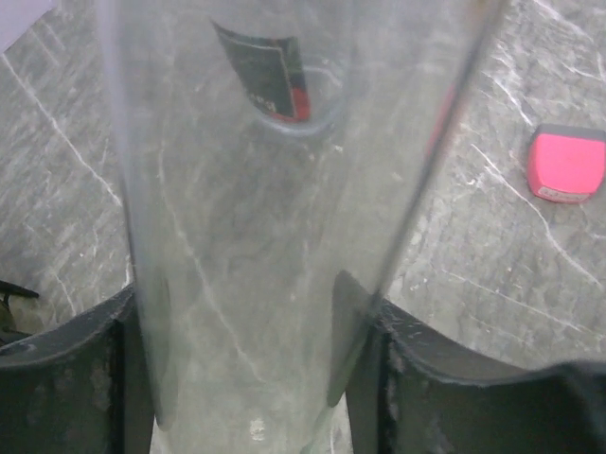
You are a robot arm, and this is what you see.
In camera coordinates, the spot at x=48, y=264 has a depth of 33 centimeters.
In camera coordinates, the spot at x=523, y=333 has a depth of 27 centimeters.
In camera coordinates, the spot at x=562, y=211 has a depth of 30 centimeters.
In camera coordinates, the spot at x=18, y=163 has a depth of 38 centimeters.
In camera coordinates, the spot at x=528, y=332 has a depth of 27 centimeters.
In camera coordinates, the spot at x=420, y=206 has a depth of 32 centimeters.
